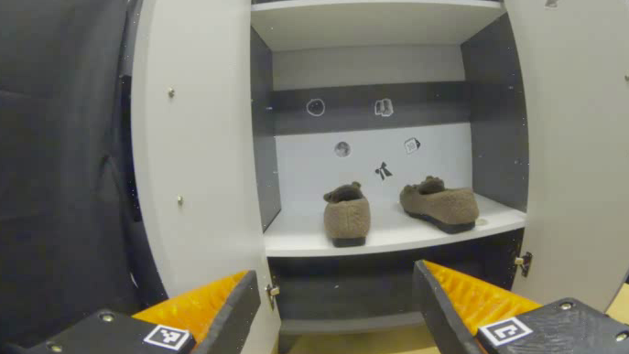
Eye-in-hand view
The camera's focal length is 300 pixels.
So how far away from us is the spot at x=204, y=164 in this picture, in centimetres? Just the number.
27
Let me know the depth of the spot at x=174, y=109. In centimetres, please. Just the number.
22
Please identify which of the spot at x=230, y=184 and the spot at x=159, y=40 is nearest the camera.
spot at x=159, y=40
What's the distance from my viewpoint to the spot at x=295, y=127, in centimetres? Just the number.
71
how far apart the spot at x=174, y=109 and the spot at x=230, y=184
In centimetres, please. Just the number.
14
